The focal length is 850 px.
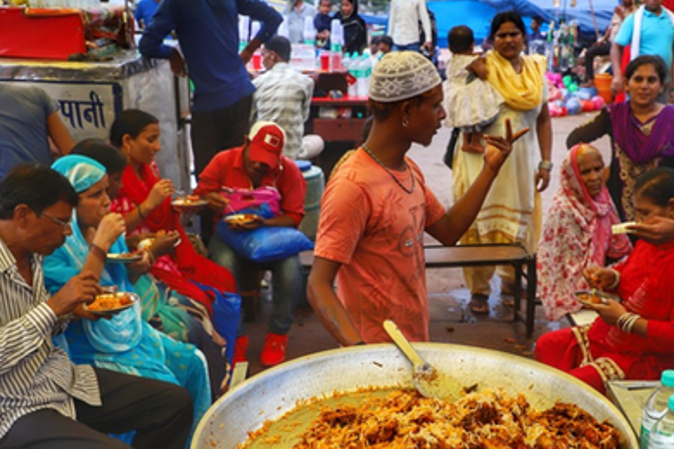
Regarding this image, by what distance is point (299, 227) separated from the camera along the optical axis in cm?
599

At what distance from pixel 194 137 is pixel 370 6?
855 inches

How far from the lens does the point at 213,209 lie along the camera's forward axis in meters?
5.32

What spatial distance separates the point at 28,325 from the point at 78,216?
0.85m

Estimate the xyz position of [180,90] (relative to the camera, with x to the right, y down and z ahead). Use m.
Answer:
(-1.28, -1.10, 7.25)

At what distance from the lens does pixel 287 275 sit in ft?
17.2

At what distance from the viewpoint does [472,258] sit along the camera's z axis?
5.48 metres

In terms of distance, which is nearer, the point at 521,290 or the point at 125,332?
the point at 125,332

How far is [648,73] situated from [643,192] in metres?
1.84

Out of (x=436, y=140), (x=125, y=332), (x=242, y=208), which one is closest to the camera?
(x=125, y=332)

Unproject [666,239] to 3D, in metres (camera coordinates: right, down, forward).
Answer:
(1.13, 0.05, 2.82)

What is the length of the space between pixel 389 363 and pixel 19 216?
1503 mm

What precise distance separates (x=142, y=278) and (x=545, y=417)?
2.60 metres

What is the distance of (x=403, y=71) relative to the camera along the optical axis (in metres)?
2.59

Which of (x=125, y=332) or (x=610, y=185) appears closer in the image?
(x=125, y=332)

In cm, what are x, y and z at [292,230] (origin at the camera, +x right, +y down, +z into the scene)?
(-27, 4, 533)

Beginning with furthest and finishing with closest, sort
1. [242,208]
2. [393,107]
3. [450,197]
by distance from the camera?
[450,197]
[242,208]
[393,107]

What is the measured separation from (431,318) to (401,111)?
3.40 m

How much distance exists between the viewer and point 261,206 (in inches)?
209

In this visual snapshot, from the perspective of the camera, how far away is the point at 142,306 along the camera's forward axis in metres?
3.92

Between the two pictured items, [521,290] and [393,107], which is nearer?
[393,107]

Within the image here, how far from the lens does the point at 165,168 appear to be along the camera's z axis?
21.9 ft

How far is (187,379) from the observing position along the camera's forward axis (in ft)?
12.6
